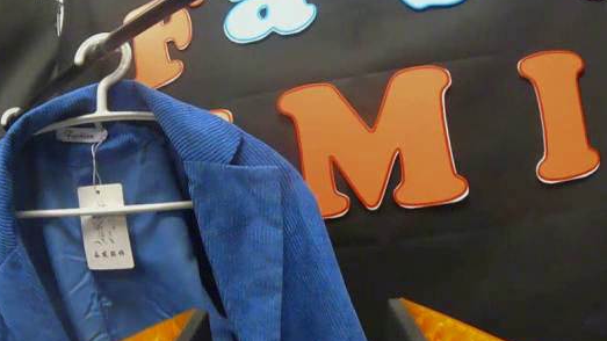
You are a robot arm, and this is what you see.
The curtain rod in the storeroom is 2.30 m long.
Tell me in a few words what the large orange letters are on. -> The black wall
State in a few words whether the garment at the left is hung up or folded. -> Hung up
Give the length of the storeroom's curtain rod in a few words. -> 2.30 m
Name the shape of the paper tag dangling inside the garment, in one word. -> Rectangular
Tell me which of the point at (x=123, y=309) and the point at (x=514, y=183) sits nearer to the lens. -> point at (x=123, y=309)
